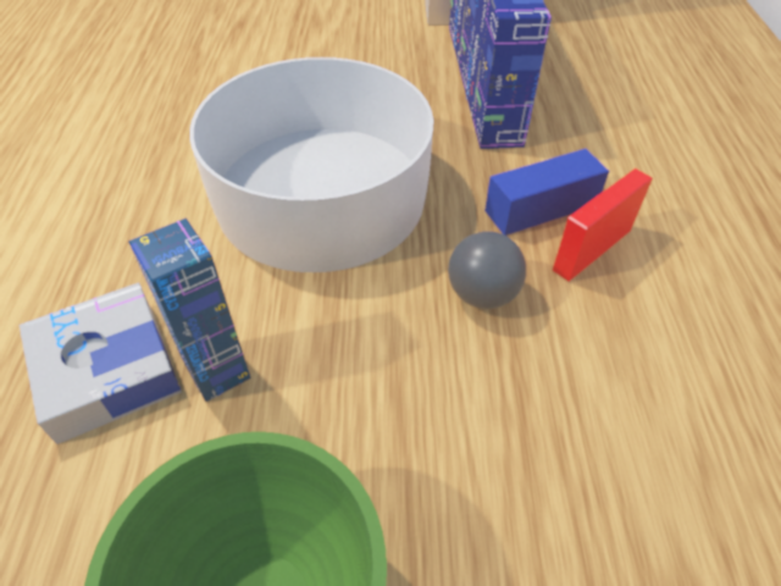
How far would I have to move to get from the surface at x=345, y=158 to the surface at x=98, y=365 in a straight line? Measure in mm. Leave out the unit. 213
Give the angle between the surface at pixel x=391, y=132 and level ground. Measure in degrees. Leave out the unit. 86
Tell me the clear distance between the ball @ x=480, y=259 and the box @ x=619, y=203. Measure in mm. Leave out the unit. 26
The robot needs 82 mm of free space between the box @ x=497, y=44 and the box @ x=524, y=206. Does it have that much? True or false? False.
